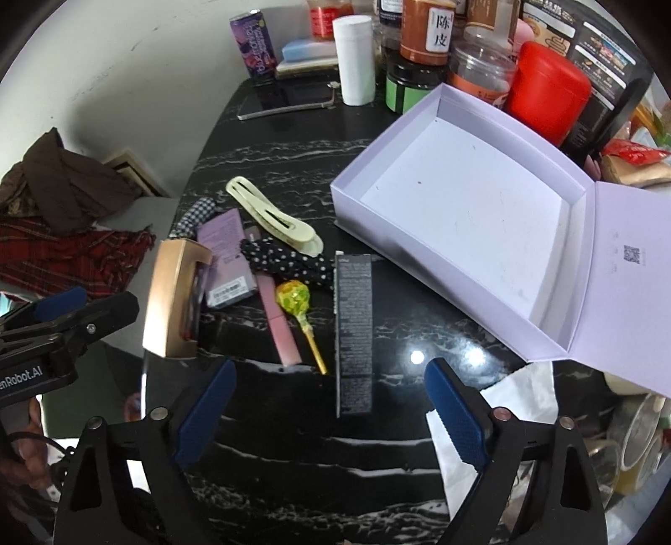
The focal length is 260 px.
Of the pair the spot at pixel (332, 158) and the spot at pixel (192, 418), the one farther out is the spot at pixel (332, 158).
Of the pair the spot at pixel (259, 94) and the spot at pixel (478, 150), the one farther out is the spot at pixel (259, 94).
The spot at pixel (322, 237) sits 23 centimetres from the camera.
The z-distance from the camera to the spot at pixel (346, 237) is 23 centimetres.
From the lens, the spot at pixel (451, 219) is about 22 centimetres away.
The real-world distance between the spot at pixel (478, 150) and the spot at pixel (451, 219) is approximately 12 centimetres.
